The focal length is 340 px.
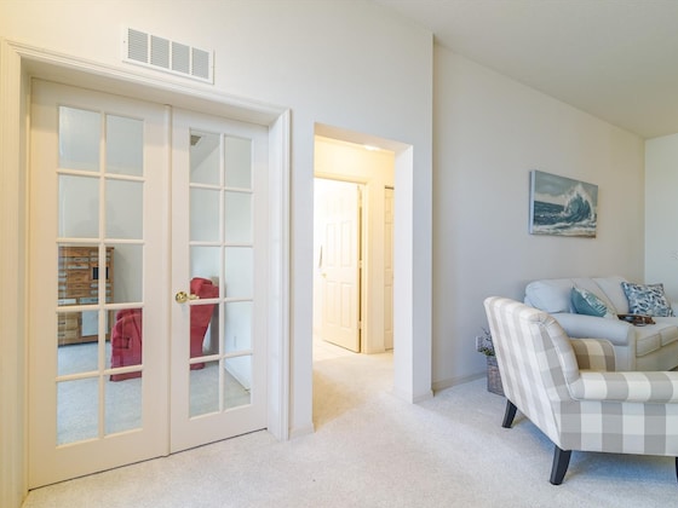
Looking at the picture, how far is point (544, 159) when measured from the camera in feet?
12.5

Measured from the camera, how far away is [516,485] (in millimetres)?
1736

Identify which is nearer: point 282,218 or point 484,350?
point 282,218

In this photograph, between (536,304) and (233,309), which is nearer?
(233,309)

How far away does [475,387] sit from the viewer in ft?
9.98

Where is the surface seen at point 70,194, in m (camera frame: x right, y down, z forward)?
(-1.35, -0.30, 1.67)

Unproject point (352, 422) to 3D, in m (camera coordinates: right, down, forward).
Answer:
(0.09, 1.15, 2.34)

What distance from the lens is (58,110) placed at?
1.64 metres

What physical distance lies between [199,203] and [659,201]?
624 cm

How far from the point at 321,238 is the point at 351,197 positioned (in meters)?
0.96

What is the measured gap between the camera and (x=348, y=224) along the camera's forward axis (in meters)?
4.37

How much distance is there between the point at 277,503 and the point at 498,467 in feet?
3.87

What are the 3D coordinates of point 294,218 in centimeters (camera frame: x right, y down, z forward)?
(-28, -22, 214)

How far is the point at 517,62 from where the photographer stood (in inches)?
127

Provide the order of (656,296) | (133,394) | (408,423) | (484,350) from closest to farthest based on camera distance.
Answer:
(133,394) < (408,423) < (484,350) < (656,296)

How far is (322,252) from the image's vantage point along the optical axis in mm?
4952

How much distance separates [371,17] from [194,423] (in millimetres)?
2926

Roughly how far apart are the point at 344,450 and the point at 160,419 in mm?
1060

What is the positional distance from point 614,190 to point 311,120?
461 cm

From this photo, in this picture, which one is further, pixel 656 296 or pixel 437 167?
pixel 656 296

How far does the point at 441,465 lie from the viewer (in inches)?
74.3

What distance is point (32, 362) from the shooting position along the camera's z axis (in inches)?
62.3

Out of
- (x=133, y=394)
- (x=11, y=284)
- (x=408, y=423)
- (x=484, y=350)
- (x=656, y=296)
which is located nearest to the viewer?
(x=11, y=284)
